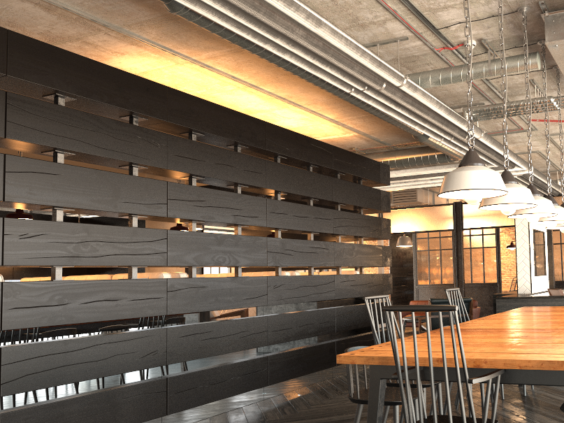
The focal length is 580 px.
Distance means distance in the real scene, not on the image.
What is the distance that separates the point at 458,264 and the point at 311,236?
252 inches

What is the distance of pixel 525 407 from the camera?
4526 mm

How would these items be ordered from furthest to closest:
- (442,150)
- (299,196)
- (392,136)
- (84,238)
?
(392,136), (442,150), (299,196), (84,238)

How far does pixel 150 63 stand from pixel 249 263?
1.96 meters

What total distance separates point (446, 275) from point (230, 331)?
29.4ft

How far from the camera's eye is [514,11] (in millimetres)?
4089

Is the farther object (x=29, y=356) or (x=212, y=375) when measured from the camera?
(x=212, y=375)

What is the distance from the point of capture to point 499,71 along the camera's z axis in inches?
183

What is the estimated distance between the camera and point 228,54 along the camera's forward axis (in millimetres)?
5357

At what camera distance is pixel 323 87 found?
5.10 m

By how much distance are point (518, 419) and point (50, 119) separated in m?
3.93

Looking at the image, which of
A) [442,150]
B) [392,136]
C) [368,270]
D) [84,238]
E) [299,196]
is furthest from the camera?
[368,270]

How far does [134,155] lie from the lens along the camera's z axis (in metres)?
4.84

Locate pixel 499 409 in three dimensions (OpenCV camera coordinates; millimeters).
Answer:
(1791, 1672, 4568)

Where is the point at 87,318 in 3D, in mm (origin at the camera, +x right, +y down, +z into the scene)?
(-1266, 733, 4412)

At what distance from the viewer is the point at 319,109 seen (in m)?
6.87

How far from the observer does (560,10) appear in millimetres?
3980

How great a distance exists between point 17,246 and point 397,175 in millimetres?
5971

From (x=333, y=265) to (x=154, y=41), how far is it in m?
3.06

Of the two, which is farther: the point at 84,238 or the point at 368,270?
the point at 368,270

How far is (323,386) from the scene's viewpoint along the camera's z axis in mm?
6308

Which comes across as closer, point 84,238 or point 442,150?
point 84,238

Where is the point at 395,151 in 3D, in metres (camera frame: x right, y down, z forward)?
(1.64, -0.89, 8.44)
